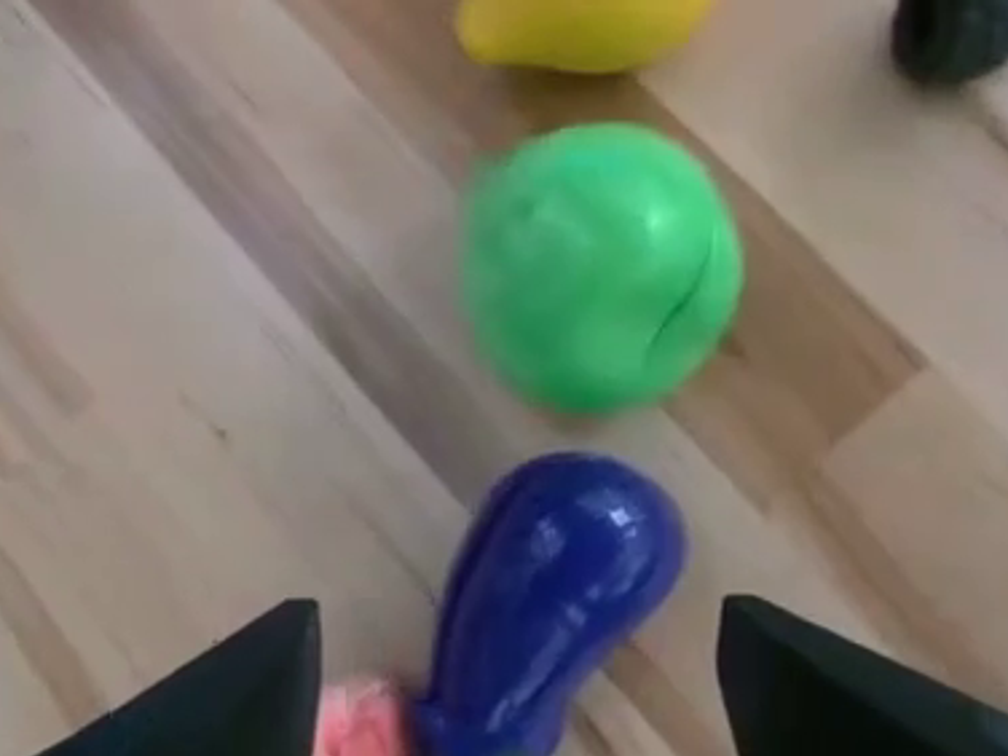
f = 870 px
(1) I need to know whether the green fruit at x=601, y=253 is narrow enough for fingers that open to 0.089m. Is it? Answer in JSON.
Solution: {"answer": true}
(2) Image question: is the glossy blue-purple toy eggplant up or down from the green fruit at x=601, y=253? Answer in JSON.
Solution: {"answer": "down"}
